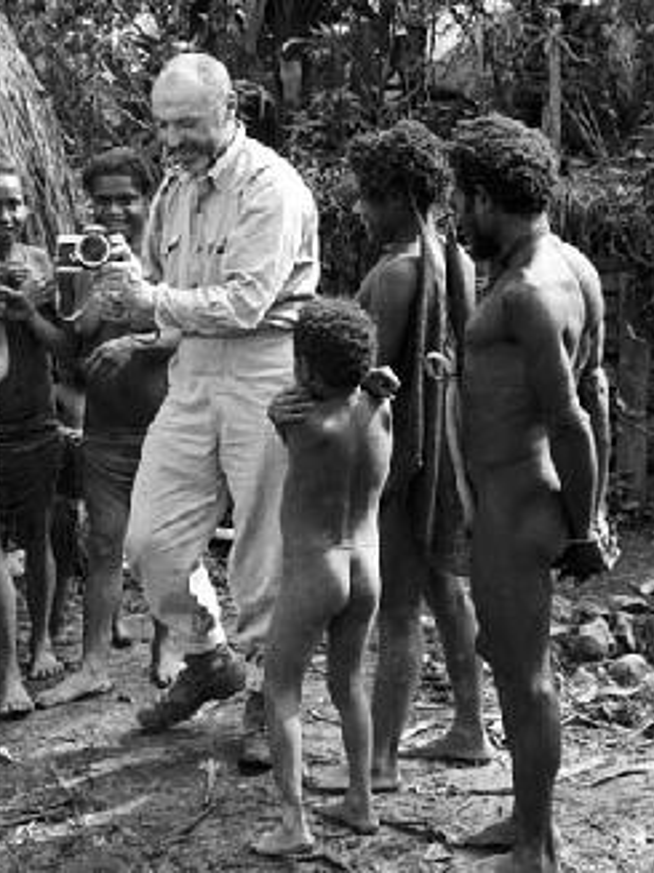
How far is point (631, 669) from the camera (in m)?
6.262
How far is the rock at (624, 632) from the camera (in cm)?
688.7
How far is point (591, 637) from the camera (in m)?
6.645
